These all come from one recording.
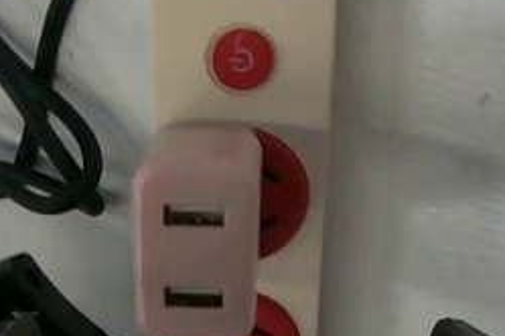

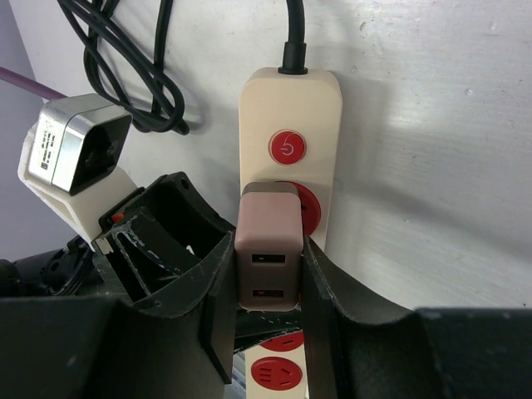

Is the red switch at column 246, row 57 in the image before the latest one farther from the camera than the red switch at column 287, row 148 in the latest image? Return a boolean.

True

